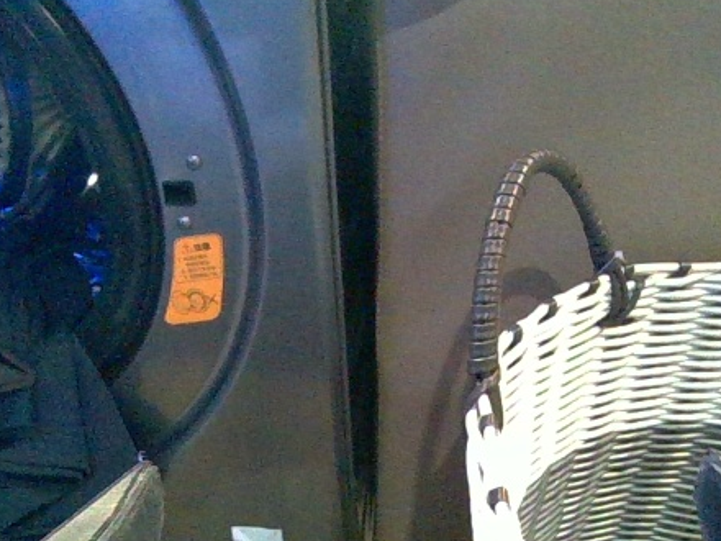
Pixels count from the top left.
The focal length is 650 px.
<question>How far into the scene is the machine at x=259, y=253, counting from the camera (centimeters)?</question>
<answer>40.2</answer>
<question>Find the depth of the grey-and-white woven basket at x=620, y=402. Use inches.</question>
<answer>16.0</answer>
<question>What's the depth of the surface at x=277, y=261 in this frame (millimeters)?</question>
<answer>403</answer>
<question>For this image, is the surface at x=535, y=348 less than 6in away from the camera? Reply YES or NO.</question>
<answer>NO</answer>
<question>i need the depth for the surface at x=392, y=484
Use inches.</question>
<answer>20.2</answer>
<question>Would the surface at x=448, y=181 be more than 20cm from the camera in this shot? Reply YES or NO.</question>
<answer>YES</answer>
